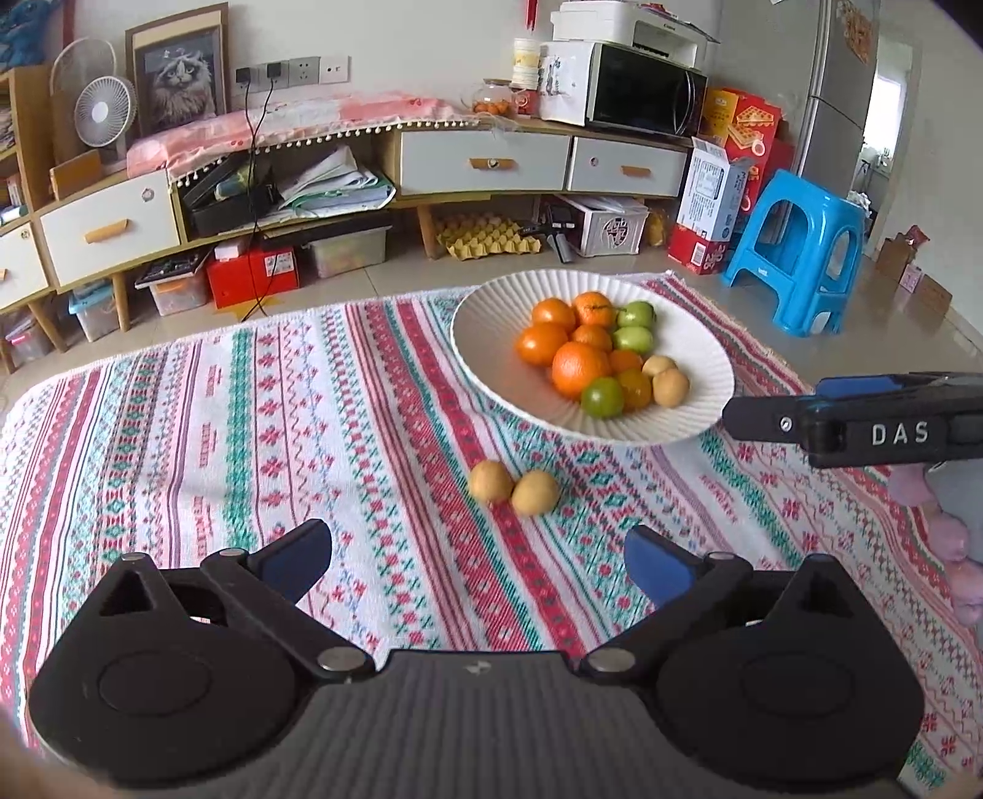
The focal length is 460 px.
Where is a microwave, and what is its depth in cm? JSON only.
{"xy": [591, 84], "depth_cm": 95.1}
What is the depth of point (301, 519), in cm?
23.5
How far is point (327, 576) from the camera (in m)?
0.218
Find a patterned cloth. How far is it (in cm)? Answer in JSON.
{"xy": [346, 417], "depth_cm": 29.3}
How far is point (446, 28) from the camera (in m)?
0.957
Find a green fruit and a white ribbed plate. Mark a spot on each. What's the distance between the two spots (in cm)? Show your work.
Green fruit: pixel (602, 401), depth ~ 27.8 cm
White ribbed plate: pixel (493, 314), depth ~ 35.4 cm
Gap in the image plane ~ 9.6 cm
Depth gap = 35.4 - 27.8 = 7.6 cm
Straight-line distance = sqrt(gap in the image plane**2 + depth gap**2) = sqrt(9.6**2 + 7.6**2) = 12.2 cm
